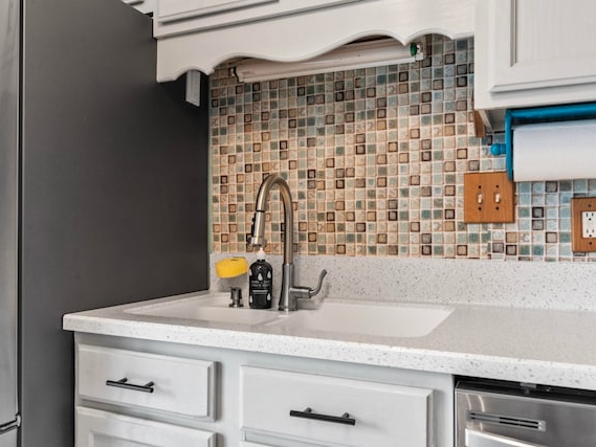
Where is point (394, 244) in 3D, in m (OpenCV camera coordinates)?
(0.28, 0.06, 1.57)

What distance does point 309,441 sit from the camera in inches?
40.7

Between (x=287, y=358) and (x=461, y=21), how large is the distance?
2.84 feet

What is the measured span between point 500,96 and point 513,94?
0.03m

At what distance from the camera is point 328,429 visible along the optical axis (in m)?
1.01

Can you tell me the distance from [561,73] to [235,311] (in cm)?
106

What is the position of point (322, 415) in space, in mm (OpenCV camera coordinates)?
(45, 360, 1010)

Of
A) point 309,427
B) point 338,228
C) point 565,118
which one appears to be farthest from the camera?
point 338,228

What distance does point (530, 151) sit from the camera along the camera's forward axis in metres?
1.29

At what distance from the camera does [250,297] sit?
5.35 feet

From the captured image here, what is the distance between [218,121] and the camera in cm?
185

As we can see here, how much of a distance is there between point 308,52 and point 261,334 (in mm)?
768

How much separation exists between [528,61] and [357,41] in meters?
0.57

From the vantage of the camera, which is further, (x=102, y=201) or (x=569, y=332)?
(x=102, y=201)

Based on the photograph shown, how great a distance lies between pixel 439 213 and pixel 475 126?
0.85 feet

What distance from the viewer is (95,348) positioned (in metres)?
1.28

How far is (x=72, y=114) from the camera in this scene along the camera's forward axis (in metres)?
1.36

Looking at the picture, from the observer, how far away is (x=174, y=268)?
1.68m

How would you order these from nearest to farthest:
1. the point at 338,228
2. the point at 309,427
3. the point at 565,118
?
the point at 309,427, the point at 565,118, the point at 338,228

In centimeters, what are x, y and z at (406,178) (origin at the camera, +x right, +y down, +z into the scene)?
(32, -13, 156)

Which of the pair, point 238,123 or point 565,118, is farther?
point 238,123

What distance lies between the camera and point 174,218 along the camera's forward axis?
1686 mm

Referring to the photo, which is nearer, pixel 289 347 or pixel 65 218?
pixel 289 347
